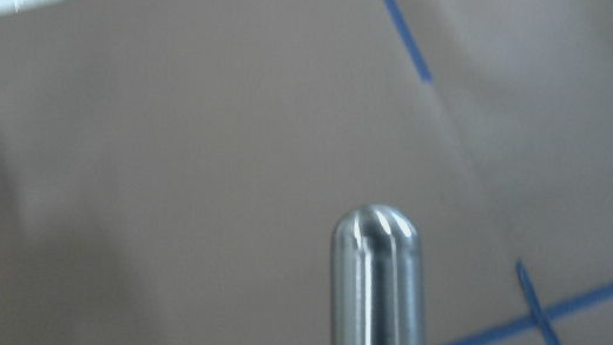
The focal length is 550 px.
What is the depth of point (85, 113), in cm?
47.5
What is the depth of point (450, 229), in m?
0.423
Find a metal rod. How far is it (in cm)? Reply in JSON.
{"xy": [378, 313], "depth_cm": 12.5}
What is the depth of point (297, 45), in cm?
51.4
